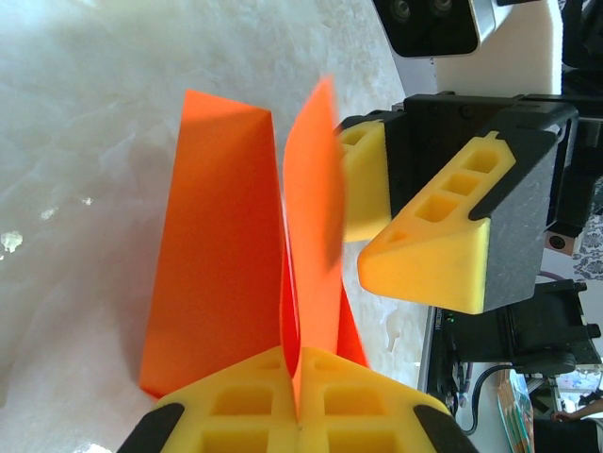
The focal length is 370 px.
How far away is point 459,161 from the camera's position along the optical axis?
0.11m

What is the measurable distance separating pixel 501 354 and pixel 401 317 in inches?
5.53

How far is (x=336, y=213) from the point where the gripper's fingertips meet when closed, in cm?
4.8

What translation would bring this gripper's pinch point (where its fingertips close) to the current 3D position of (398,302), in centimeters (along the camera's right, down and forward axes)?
(9.7, 3.5, 25.8)

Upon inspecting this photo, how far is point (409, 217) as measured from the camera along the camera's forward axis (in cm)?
10.5

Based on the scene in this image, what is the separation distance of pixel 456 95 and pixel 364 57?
30.2cm

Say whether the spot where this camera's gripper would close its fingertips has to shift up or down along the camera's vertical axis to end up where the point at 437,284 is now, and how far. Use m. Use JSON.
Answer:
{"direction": "up", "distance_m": 0.020}

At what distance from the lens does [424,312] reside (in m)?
0.42

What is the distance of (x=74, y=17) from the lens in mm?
130

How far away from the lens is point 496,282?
0.10 meters

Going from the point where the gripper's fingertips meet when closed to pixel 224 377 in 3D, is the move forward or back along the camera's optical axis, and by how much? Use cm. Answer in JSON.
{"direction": "back", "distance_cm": 2.0}

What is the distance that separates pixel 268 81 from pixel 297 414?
8.36 inches

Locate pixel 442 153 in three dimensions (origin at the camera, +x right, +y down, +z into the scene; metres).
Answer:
(0.061, -0.031, 0.153)

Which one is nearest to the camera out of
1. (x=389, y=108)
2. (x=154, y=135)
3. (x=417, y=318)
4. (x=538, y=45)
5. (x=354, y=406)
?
(x=354, y=406)

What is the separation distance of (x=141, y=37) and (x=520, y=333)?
411 millimetres

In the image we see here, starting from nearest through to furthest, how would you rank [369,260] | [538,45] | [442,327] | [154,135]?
[369,260]
[538,45]
[154,135]
[442,327]

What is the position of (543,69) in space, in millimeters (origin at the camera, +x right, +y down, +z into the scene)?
(85, -55, 126)

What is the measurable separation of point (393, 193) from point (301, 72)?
0.15 meters

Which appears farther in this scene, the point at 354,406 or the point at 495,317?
the point at 495,317

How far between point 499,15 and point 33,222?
155 mm

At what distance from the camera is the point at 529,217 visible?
0.10 meters

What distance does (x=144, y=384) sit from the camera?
0.12 metres

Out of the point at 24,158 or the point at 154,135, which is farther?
the point at 154,135

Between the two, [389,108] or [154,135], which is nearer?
[154,135]

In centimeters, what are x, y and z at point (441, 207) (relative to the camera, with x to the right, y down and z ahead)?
(4.0, -0.6, 10.3)

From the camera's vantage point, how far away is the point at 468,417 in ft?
1.50

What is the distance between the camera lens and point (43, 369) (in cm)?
10.3
